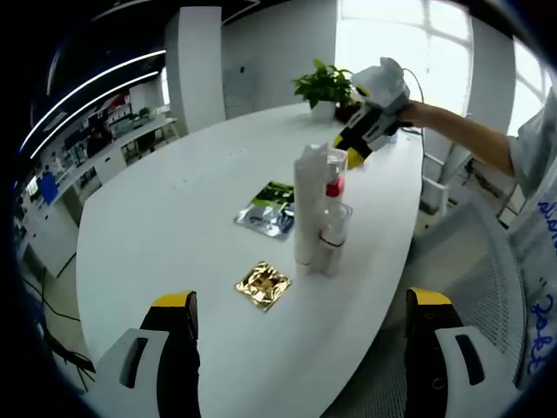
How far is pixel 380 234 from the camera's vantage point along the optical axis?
328 mm

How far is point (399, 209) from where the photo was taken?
0.385 meters

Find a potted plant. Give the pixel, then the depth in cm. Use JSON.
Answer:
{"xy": [325, 84], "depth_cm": 82.1}

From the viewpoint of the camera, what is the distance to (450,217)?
0.780ft

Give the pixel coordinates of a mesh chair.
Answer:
(474, 261)

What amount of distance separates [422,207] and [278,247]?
1.005m

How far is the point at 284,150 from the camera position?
0.620 metres

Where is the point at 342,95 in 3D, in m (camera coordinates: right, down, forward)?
(0.259, -0.658, 0.845)

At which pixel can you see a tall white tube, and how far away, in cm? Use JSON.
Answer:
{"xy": [309, 205], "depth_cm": 17.8}

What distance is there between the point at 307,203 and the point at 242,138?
0.698 meters

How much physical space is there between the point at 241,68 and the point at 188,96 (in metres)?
1.035

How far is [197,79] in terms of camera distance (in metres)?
1.729

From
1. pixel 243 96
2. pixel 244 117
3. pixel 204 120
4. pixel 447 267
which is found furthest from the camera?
pixel 243 96

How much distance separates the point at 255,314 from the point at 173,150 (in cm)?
85.3

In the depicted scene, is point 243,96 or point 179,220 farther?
point 243,96

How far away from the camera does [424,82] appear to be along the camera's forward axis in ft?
4.282

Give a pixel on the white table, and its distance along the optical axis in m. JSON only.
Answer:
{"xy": [175, 217], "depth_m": 0.364}

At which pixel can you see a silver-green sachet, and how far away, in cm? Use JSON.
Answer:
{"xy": [270, 209], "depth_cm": 37.7}

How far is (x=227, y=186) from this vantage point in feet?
1.477

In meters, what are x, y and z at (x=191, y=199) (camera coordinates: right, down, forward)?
(-0.263, -0.036, 0.411)

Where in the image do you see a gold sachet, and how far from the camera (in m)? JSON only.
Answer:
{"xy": [263, 284], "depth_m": 0.258}

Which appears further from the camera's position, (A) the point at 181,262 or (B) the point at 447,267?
(A) the point at 181,262

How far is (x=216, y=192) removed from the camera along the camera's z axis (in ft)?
1.413
